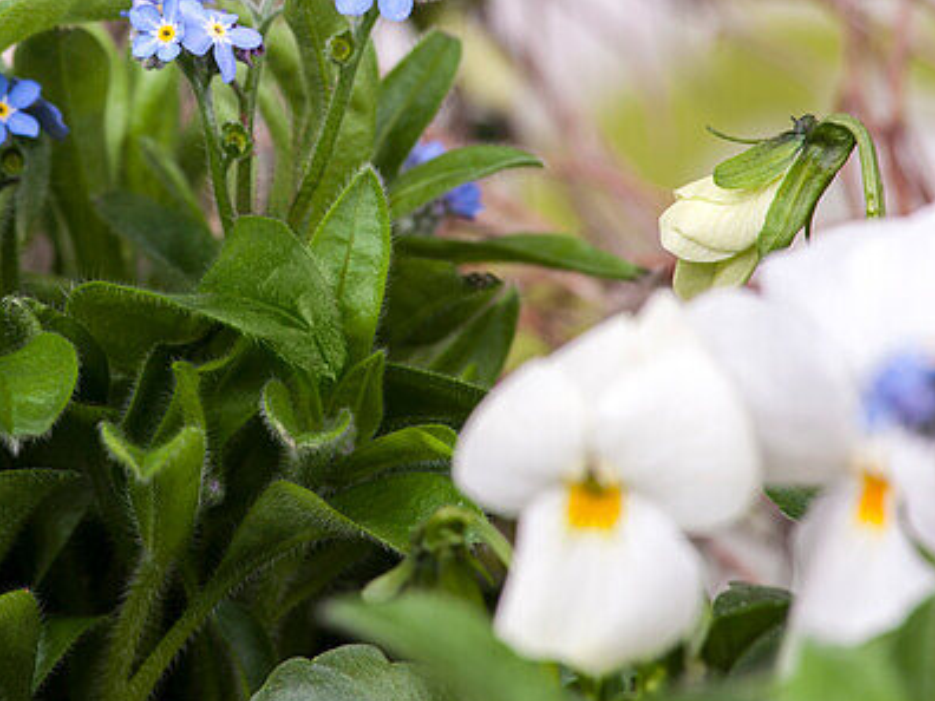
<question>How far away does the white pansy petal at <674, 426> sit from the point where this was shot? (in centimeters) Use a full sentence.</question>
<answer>The camera's distance to the white pansy petal at <674, 426> comes out to 21.5 cm.</answer>
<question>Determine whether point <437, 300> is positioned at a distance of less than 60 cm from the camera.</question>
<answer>yes</answer>
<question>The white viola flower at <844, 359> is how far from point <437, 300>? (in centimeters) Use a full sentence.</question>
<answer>The Euclidean distance from point <437, 300> to the white viola flower at <844, 359> measures 6.6 cm.</answer>
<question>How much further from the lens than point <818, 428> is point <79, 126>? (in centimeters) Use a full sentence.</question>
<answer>With point <818, 428> set to zero depth, point <79, 126> sits at 6.4 cm.</answer>
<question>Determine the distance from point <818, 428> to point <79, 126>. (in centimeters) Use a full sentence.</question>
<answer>From point <818, 428> to point <79, 126> it is 9.0 cm.</answer>
